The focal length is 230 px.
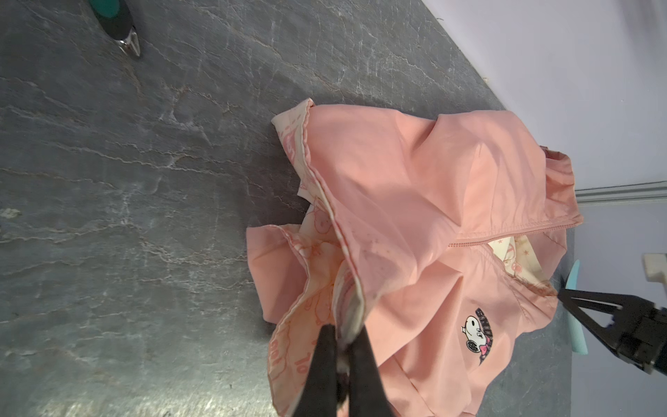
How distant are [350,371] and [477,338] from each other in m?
0.280

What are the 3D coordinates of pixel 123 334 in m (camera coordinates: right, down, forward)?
(-0.136, 0.077, 0.148)

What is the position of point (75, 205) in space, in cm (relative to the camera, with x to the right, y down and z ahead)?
(-15.9, 0.0, 14.1)

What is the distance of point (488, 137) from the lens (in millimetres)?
268

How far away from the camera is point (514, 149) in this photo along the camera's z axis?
28.9cm

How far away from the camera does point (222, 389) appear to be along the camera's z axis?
0.574 feet

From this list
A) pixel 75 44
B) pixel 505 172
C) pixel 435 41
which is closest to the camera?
pixel 75 44

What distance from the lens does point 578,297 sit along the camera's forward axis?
31.7 cm

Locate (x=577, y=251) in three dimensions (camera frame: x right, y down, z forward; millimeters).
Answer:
(675, 120, 657)

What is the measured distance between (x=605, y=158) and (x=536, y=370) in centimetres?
49.2

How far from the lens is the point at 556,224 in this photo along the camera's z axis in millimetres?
341

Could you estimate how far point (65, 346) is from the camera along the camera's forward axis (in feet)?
0.443

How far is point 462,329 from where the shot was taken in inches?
10.69

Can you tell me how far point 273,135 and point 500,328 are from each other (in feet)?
1.109

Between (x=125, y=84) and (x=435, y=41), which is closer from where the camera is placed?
(x=125, y=84)

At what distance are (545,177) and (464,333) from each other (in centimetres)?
25.1

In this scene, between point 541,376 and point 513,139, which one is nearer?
point 513,139

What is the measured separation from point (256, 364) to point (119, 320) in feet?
0.323

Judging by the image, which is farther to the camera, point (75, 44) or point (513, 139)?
point (513, 139)

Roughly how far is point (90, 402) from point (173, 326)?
5.1 cm

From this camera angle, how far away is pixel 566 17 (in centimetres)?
34.7

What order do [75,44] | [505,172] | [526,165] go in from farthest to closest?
[526,165], [505,172], [75,44]

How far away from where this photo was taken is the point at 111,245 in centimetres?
14.8
